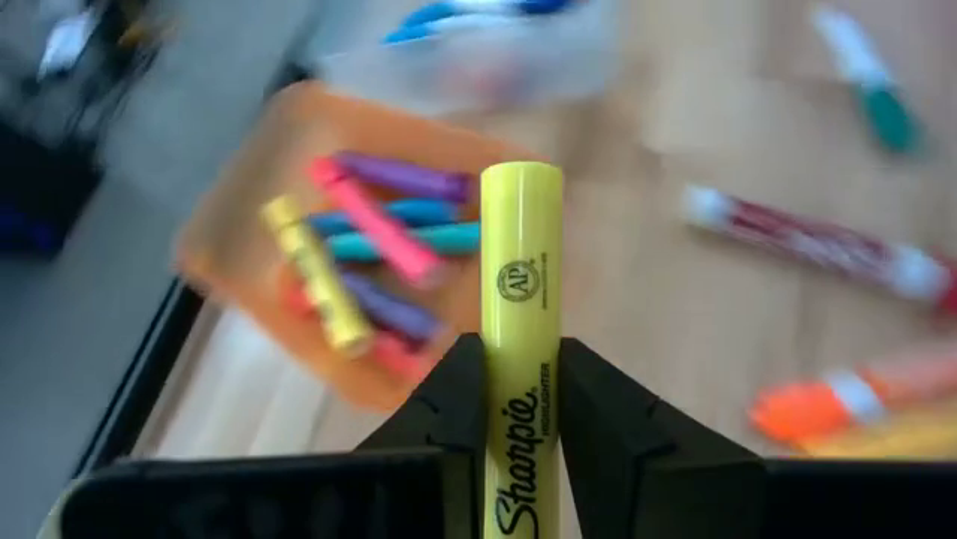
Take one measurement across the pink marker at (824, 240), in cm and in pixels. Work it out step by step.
True size ≈ 1.7 cm
Opposite edges: (816, 264), (830, 224)
Size in the image = √((830 − 816)² + (264 − 224)²) = 42 px
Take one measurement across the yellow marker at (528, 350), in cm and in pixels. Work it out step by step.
True size ≈ 1.4 cm
Opposite edges: (486, 350), (557, 350)
Size in the image = 557 − 486 = 71 px
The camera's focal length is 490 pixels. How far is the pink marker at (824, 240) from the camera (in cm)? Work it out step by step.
Depth = focal length × true size / size in the image = 490 × 1.7 / 42 = 19.8 cm
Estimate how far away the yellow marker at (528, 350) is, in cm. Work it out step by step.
Depth = focal length × true size / size in the image = 490 × 1.4 / 71 = 9.7 cm
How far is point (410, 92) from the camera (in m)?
0.336
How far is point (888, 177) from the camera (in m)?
0.209
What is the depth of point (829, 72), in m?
0.237
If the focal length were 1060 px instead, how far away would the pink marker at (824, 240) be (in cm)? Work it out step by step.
Depth = focal length × true size / size in the image = 1060 × 1.7 / 42 = 42.9 cm
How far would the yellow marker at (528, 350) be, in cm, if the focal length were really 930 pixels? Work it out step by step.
Depth = focal length × true size / size in the image = 930 × 1.4 / 71 = 18.3 cm
